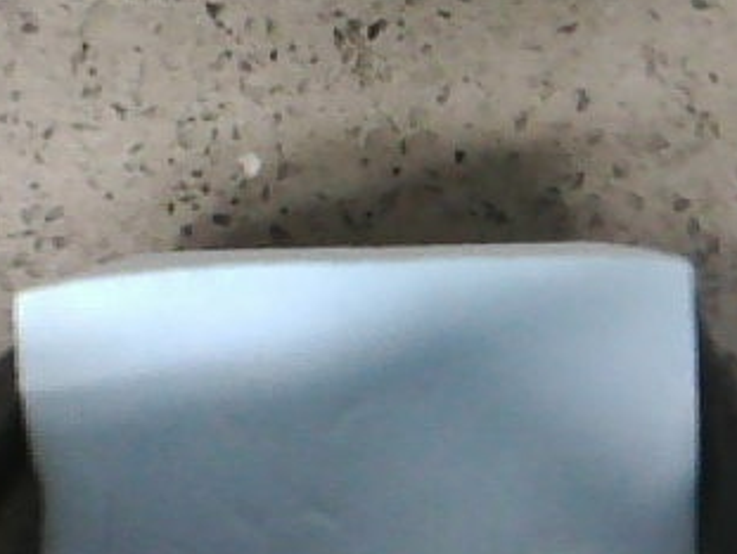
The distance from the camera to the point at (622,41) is 158 mm.
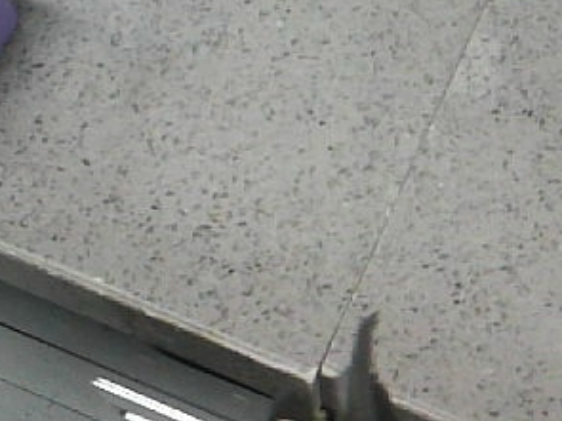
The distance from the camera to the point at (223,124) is 325 mm.
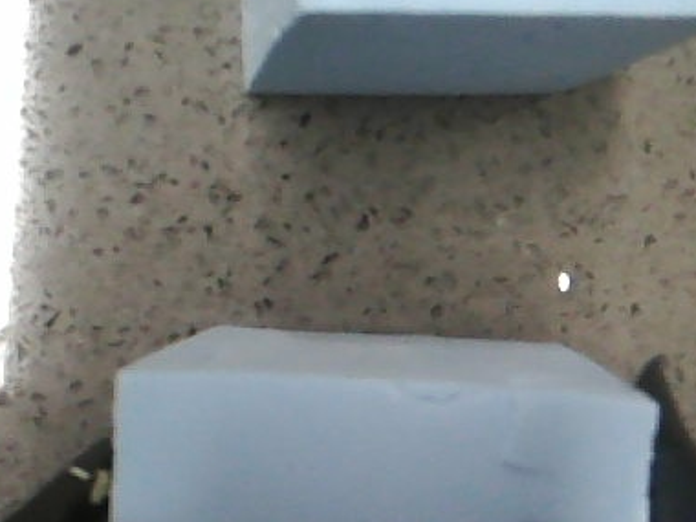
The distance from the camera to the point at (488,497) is 97 mm.
